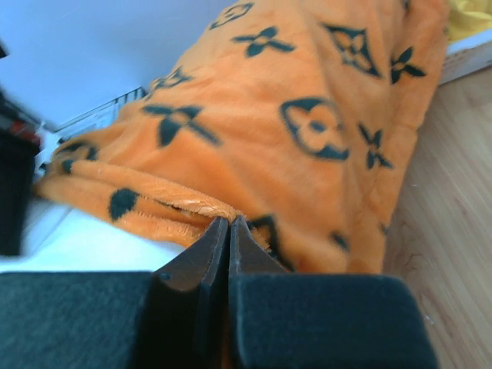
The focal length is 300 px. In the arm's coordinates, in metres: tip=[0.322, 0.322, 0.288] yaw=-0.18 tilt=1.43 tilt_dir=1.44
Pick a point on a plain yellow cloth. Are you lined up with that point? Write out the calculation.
Plain yellow cloth: at (470, 15)
Going straight down, the gripper lands at: (230, 221)
Offset right in the picture ≈ 0.245 m
Offset up in the picture ≈ 0.297 m
Picture right, in the arm's axes = (cos(yaw), sin(yaw)) = (cos(-0.18), sin(-0.18)) = (0.984, -0.179)
Picture up, in the arm's axes = (-sin(yaw), cos(yaw)) = (0.179, 0.984)
Move = offset right × picture right + offset up × picture up = 0.245 × (0.984, -0.179) + 0.297 × (0.179, 0.984) = (0.294, 0.248) m
Target = tip + move = (0.322, 0.322) + (0.294, 0.248) = (0.616, 0.570) m
Distance to move = √(0.294² + 0.248²) = 0.385 m
Lined up (within 0.02 m)? 0.385 ≥ 0.02, so no
